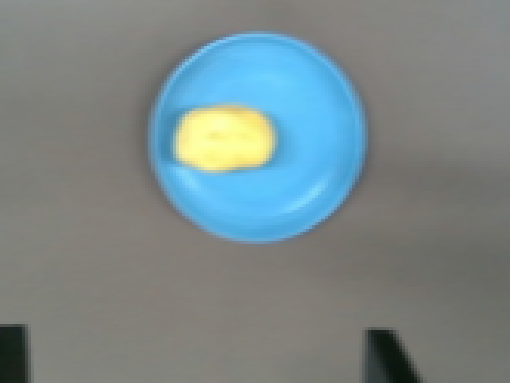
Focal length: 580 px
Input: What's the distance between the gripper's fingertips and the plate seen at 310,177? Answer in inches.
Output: 16.0
